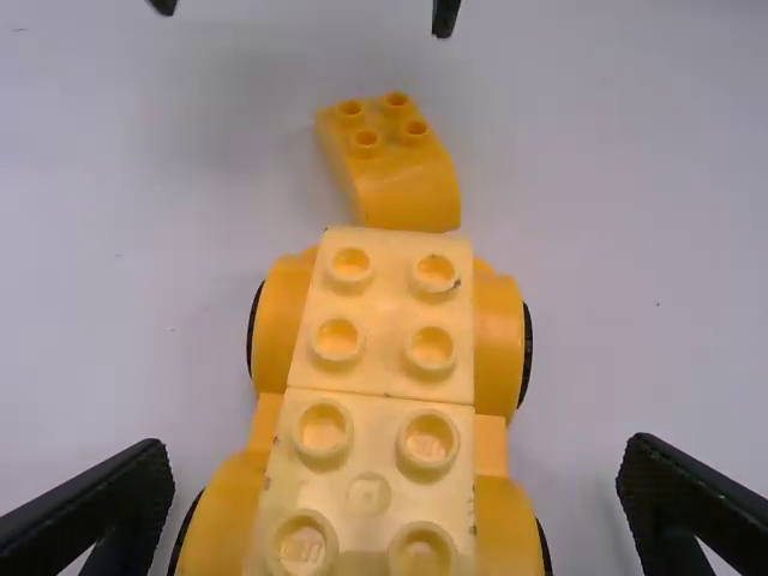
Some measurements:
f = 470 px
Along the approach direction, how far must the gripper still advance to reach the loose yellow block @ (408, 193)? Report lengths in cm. 6.7
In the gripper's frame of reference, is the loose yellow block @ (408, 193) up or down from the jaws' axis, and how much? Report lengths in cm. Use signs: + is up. 3.8
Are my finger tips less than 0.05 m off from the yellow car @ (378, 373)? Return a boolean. True
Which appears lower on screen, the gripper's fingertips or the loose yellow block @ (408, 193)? The gripper's fingertips
